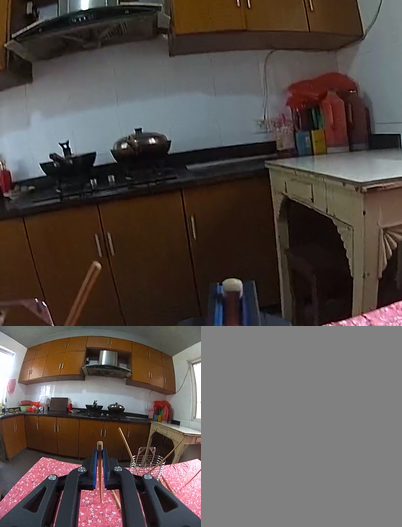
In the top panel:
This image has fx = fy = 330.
Query: Depth order question: does the cream side table at <399, 178> come after the spot at <99, 74> going away from the camera?
Result: No.
Query: Compute the depth of the spot at <201, 234> in camera coordinates. [m] Roughly is fine.
Result: 1.4 m.
Query: am i right that the spot at <310, 230> is further from camera than the spot at <302, 180>
Result: Yes.
Query: How far from the camera would you say the spot at <126, 8> is, in m? Roughly is fine.
Result: 1.4 m.
Query: Range to the spot at <106, 216>, in m? Roughly is fine.
Result: 1.4 m.
